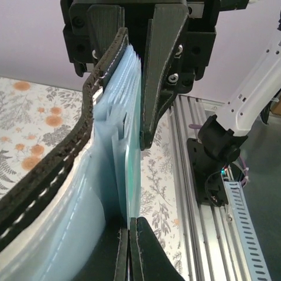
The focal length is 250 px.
In the plane normal to the approach direction, the tool must move to align with the card holder located at column 45, row 190 by 21 mm to the left and 34 mm up.
In this image, the depth of the card holder located at column 45, row 190 is roughly 62 mm.
